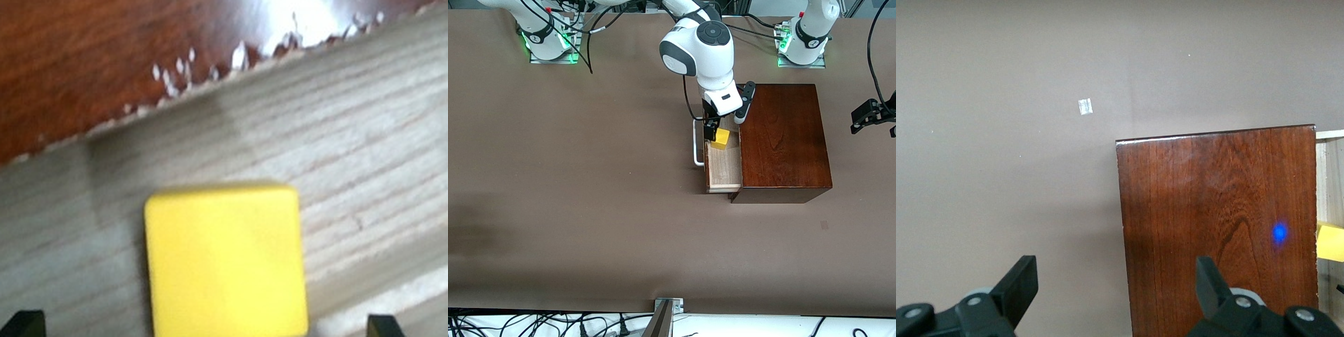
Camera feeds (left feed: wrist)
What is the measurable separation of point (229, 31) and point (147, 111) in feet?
0.095

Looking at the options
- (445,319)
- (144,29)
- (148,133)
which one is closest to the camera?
(144,29)

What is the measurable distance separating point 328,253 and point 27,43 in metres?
0.147

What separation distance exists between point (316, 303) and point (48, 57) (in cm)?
13.3

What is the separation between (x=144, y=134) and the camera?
221mm

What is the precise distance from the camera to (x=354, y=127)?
22.6cm

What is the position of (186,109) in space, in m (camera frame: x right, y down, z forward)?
(-0.015, -0.024, 0.221)

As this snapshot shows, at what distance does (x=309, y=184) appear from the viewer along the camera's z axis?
8.91 inches

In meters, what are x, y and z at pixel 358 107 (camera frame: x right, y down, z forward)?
(0.057, -0.026, 0.226)

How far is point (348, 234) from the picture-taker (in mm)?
229

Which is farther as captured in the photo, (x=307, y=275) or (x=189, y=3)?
(x=307, y=275)

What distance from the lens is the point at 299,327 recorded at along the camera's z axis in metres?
0.181

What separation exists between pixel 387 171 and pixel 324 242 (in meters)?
0.040

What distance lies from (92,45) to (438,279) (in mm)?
144

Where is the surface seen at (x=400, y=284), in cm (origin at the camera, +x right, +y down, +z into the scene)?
(6.4, 4.2, 19.7)

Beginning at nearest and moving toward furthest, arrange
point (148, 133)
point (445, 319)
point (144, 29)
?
point (144, 29) → point (445, 319) → point (148, 133)

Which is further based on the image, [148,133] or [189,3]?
[148,133]

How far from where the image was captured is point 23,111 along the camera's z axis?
0.135 m

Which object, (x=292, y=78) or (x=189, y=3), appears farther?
(x=292, y=78)

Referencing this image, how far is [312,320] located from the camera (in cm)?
19.6

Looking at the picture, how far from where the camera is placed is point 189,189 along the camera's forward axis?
0.197 meters

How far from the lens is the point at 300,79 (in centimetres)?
22.3

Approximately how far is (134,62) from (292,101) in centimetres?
10.1
